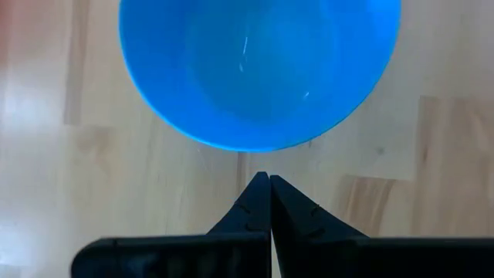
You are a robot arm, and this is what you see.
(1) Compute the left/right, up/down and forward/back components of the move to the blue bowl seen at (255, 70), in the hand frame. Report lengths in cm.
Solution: 0.7 to the left, 4.4 up, 5.8 forward
